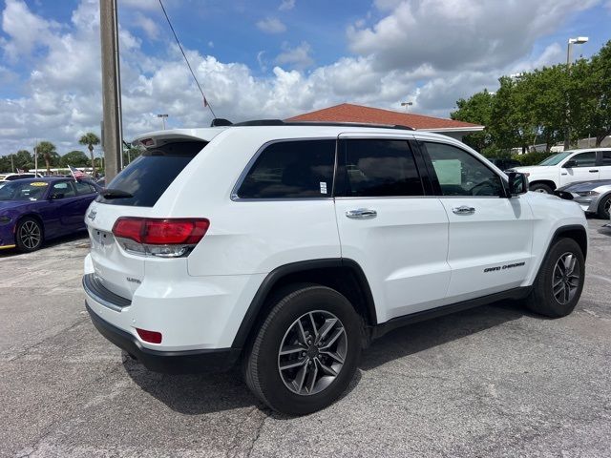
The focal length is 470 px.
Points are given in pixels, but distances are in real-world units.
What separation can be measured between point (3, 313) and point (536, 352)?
18.5 ft

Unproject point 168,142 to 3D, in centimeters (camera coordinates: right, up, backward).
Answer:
(-93, 59, -322)

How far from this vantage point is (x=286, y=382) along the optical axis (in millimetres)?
3018

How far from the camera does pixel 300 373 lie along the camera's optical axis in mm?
3051

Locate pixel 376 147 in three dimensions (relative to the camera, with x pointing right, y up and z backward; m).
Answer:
(0.53, 0.61, -3.54)

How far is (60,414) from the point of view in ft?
10.3

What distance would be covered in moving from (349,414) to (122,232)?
6.02ft

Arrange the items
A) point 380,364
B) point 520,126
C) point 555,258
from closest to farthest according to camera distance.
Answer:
point 380,364, point 555,258, point 520,126

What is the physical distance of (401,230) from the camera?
11.2 feet

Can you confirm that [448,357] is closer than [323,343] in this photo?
No

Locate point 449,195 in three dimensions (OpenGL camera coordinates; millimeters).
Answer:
(1169, 276, -3855)

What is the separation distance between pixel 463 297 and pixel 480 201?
824mm

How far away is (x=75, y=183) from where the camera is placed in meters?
11.4

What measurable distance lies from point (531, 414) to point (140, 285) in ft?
8.45

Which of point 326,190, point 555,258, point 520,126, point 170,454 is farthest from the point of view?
point 520,126

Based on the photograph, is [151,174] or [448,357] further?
[448,357]

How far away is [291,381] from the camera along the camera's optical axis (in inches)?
120

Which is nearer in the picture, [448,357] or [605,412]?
[605,412]

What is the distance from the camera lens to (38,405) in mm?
3271

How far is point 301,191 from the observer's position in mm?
3066

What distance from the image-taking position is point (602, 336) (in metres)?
4.38

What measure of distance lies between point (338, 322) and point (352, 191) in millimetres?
892

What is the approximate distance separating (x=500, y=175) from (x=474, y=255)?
865 mm
